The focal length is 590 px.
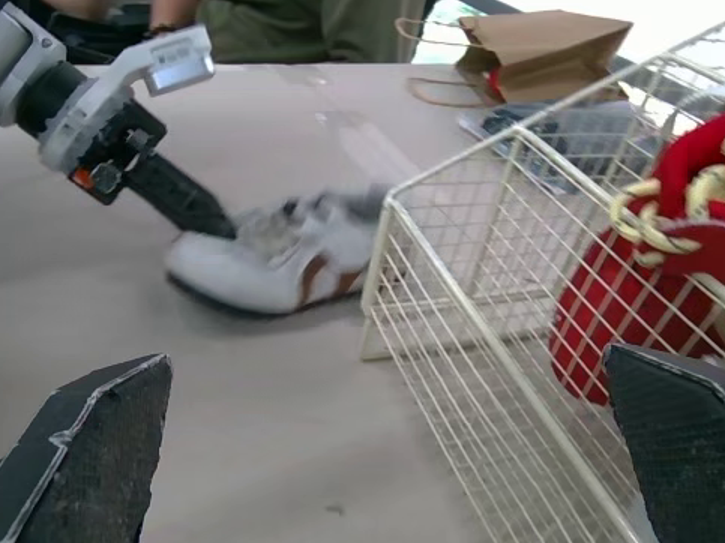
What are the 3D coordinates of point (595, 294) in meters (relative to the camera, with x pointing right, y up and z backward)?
(0.099, -0.010, -0.255)

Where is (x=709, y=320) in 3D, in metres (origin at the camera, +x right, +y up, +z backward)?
(0.124, -0.018, -0.214)

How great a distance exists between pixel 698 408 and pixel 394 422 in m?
0.238

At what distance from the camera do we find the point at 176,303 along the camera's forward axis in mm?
343

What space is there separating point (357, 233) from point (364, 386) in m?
0.103

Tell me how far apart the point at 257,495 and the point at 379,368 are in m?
0.104

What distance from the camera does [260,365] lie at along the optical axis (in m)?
0.318

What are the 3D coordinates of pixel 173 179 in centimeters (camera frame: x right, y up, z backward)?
(-11.5, 5.5, -35.4)

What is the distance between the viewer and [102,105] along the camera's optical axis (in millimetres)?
327

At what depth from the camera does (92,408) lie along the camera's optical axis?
70mm

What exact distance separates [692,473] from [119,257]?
35.3 cm

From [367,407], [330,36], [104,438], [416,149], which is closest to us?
[104,438]

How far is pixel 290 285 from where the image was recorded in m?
0.344

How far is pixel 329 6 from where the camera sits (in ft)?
2.931

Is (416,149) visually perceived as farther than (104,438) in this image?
Yes

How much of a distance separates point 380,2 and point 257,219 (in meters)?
0.607

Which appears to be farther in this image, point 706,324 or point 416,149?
point 416,149

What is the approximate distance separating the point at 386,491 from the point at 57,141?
0.260 metres

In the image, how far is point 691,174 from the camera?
20.6 centimetres

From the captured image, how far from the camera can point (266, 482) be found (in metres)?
0.264

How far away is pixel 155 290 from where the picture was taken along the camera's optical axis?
0.349 metres

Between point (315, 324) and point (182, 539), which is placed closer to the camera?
point (182, 539)

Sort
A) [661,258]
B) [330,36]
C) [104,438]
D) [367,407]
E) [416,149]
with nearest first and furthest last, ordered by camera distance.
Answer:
[104,438], [661,258], [367,407], [416,149], [330,36]
